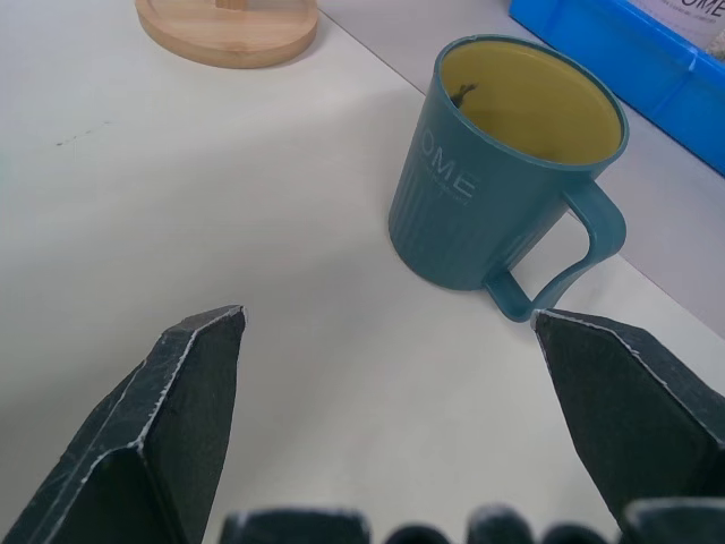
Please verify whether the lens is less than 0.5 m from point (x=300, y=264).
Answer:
yep
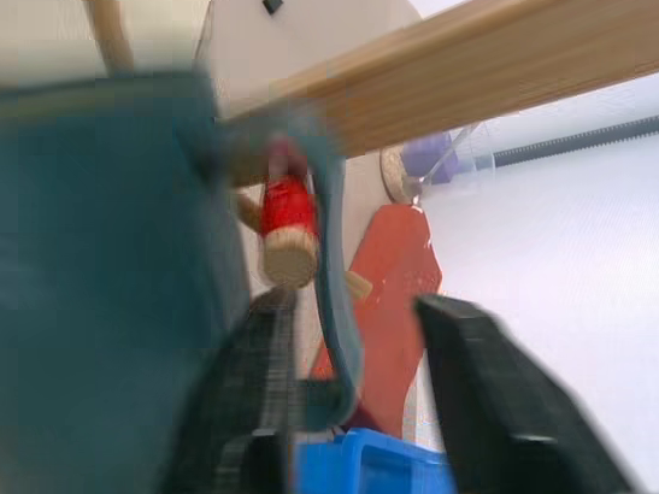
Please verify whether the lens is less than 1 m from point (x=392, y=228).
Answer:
yep
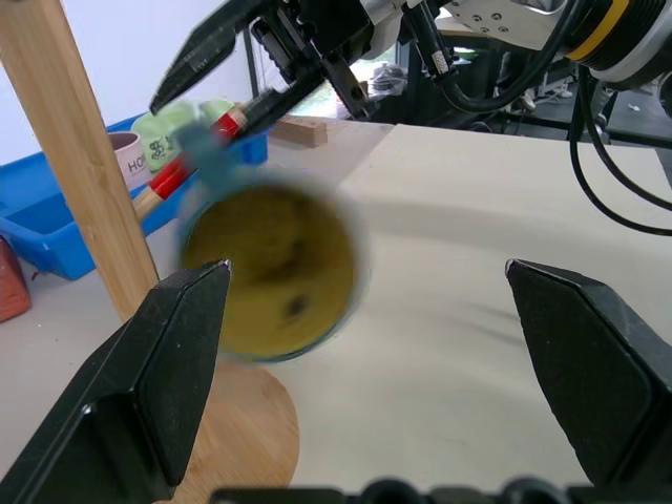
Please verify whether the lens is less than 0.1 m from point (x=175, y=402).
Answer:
yep
